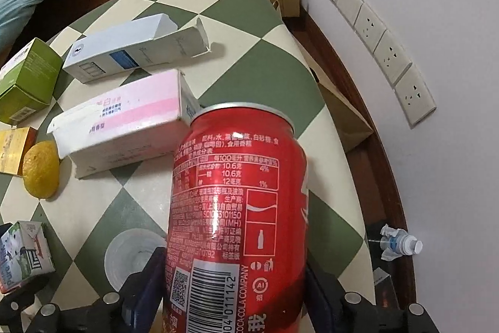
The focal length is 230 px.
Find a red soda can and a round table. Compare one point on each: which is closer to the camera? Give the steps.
Red soda can: at (236, 233), depth ~ 8.0 cm
Round table: at (327, 177), depth ~ 13.8 cm
Compare the depths: 8.0 < 13.8
Closer to the camera: red soda can
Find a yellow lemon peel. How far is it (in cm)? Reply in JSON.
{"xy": [41, 169], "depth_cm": 14.4}
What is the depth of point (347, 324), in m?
0.063
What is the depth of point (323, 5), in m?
0.449
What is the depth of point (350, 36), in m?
0.420
